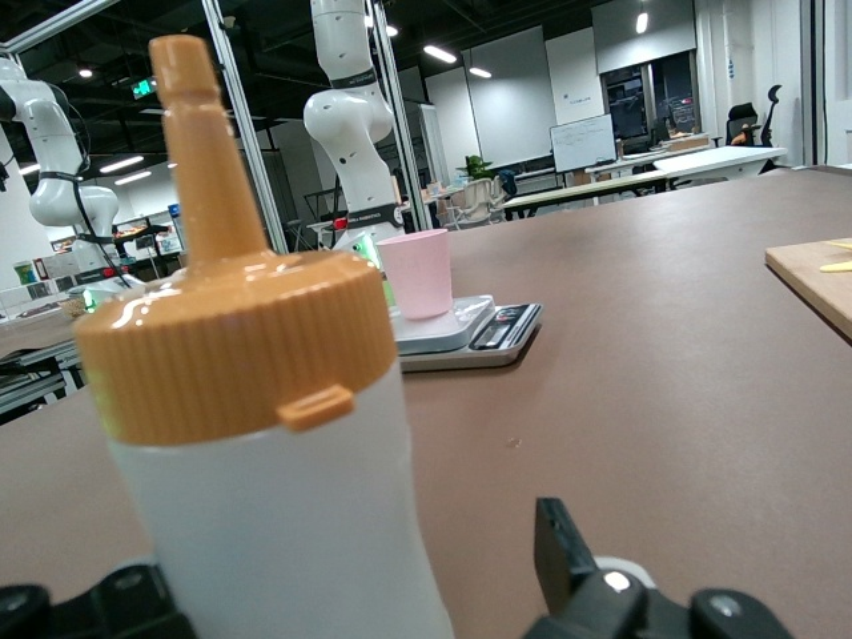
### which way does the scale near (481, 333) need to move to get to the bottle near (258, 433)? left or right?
Left.

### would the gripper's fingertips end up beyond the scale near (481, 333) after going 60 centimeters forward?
Yes.

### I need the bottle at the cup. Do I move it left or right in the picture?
Right.

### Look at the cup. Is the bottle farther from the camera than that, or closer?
Closer.

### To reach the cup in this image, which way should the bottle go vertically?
Up.

